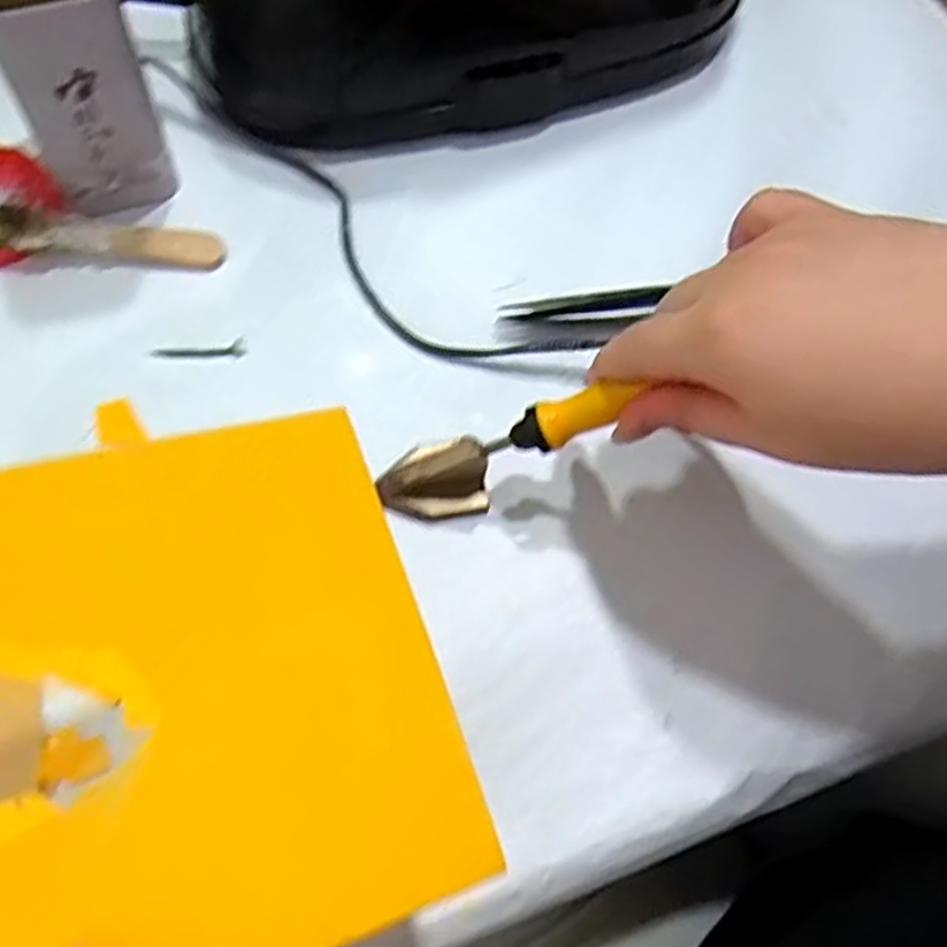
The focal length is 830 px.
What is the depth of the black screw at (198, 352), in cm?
40.2
